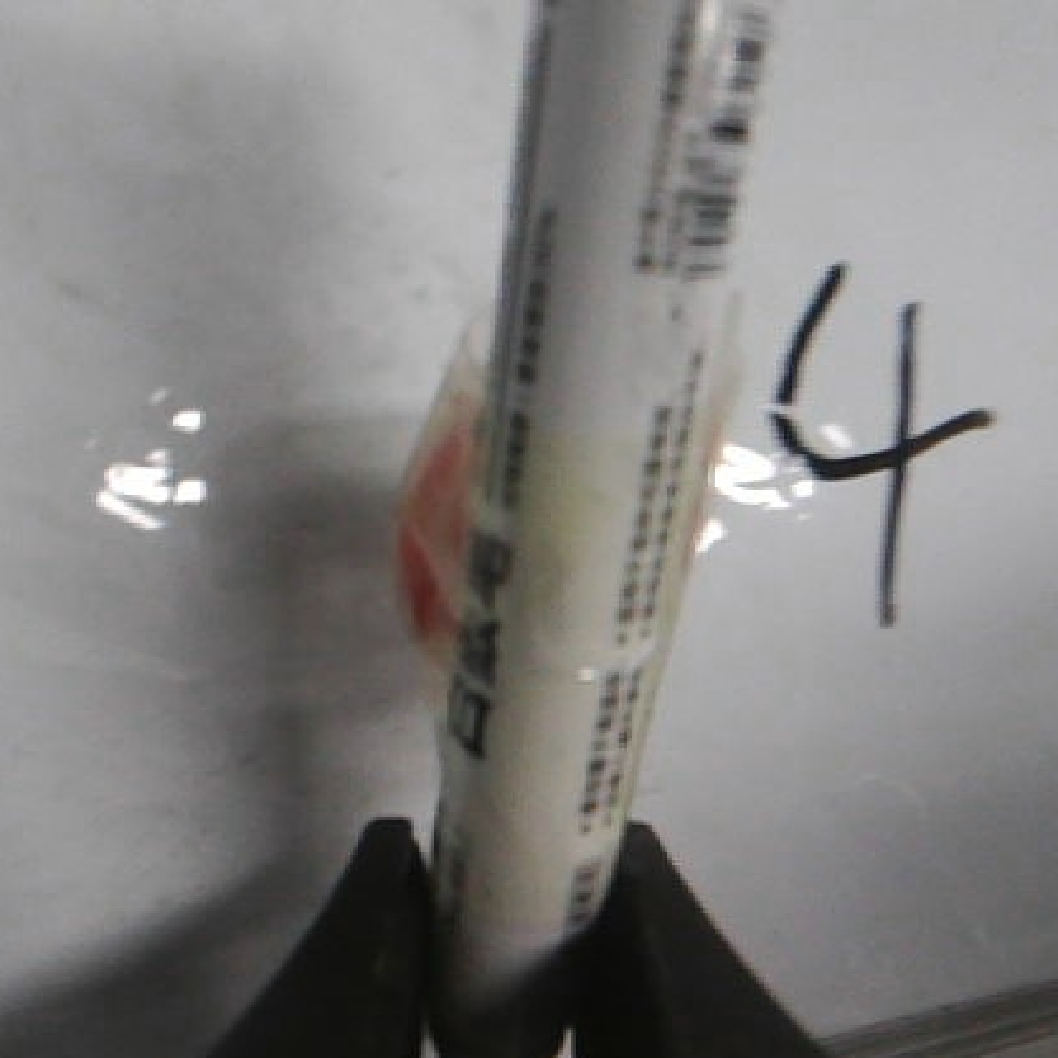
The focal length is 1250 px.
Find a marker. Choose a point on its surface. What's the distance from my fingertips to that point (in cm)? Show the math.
Where the fingertips would meet: at (506, 914), depth ~ 11.6 cm
Marker: at (607, 369), depth ~ 8.5 cm
Forward = object depth - fingertip depth = 8.5 - 11.6 = -3.1 cm
Right of the fingertips ~ 0.7 cm
Down from the fingertips ~ -4.6 cm
Total distance = sqrt(forward**2 + right**2 + down**2) = sqrt((-3.1)**2 + 0.7**2 + (-4.6)**2) = 5.6 cm
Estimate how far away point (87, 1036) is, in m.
0.131
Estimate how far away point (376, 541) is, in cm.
13.4
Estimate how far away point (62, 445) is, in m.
0.117
